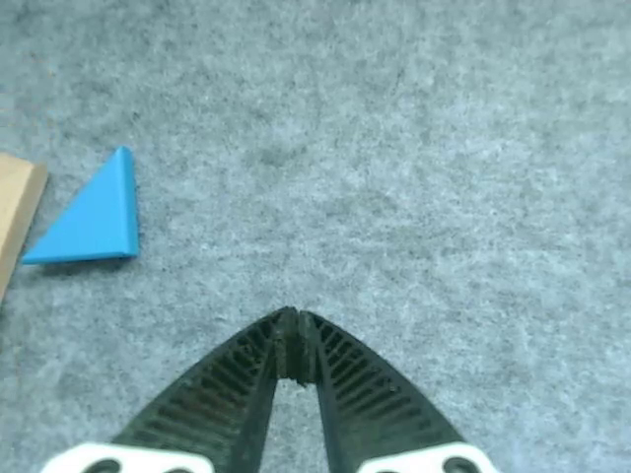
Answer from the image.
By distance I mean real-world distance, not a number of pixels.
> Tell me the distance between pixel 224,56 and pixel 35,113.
6.6 cm
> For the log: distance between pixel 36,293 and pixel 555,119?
18.0 cm
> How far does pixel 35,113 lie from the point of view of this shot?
14.9 cm
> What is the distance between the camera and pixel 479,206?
14.7 cm
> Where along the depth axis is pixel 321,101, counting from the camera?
14.9 cm
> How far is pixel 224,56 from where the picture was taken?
15.1 cm
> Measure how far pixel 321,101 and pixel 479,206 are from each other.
6.3 cm
